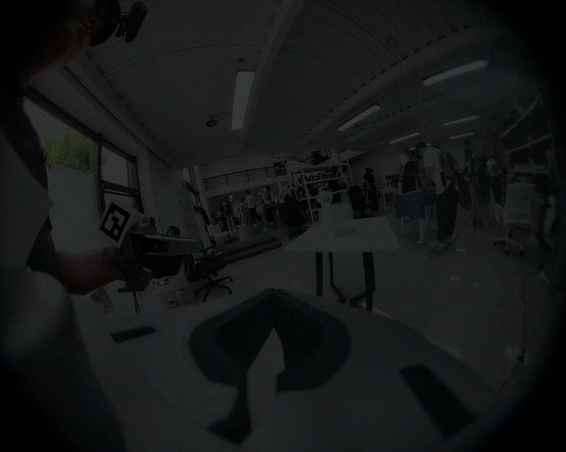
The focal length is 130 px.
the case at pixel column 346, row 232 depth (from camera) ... 2.7ft
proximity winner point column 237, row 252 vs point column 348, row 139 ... point column 237, row 252
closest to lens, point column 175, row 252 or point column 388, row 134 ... point column 175, row 252
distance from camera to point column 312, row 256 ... 7.7ft
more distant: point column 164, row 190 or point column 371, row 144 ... point column 371, row 144
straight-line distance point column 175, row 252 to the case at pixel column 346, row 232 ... 2.9ft
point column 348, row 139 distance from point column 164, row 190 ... 18.8ft
